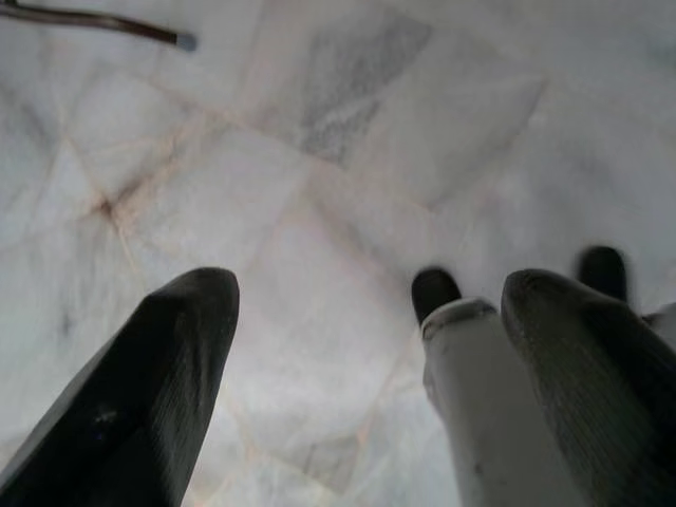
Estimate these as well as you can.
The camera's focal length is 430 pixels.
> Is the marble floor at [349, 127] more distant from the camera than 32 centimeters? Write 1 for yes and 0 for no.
1
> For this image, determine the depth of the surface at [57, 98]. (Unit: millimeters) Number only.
744
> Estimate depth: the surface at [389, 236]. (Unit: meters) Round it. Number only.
0.65
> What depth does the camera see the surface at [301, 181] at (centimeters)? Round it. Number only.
67
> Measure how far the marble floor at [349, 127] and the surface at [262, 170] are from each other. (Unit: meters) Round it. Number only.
0.15
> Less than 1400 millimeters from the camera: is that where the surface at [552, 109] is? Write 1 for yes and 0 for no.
1
